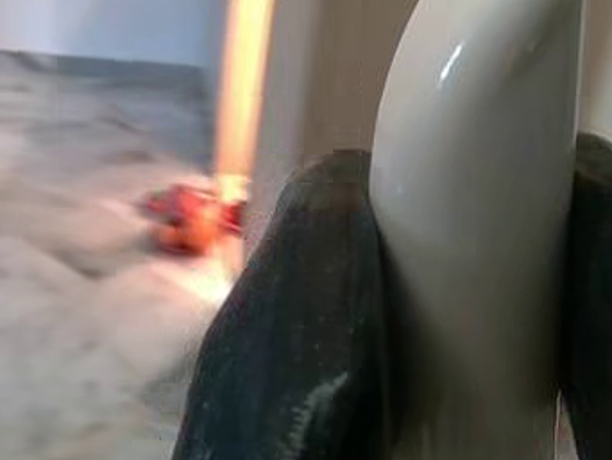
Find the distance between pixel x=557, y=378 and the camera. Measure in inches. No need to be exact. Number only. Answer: 3
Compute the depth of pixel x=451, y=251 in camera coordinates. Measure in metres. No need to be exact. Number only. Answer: 0.07
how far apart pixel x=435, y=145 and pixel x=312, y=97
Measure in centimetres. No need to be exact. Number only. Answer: 92
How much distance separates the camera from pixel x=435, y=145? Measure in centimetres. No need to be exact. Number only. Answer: 7
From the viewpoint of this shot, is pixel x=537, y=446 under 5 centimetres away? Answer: no
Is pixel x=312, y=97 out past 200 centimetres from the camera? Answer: no
